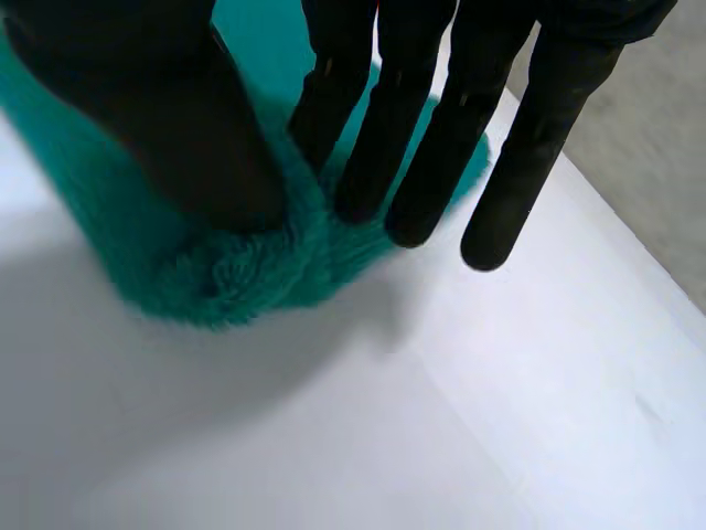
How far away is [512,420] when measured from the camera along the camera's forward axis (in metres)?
0.18

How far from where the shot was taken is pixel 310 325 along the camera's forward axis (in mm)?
152

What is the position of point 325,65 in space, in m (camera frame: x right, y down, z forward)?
(-0.007, -0.061, 0.135)

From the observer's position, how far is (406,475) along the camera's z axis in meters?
0.14

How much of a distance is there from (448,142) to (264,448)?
4.11 inches

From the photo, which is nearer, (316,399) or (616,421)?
(316,399)

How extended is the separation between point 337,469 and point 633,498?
6.61 inches

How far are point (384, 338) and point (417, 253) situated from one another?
0.196 ft

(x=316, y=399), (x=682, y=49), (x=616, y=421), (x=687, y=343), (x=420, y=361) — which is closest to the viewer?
(x=316, y=399)

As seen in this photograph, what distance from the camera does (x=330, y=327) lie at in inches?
6.17

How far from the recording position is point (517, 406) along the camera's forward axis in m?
0.19

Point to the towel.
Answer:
(255, 277)

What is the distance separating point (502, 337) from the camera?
0.22 m

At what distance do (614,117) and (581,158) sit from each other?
0.06m

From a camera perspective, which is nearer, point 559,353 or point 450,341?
point 450,341

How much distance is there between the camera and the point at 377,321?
17.1 cm

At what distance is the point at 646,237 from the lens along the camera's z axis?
0.58 metres

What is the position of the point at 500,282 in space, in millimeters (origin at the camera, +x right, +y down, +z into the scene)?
(86, 12, 248)
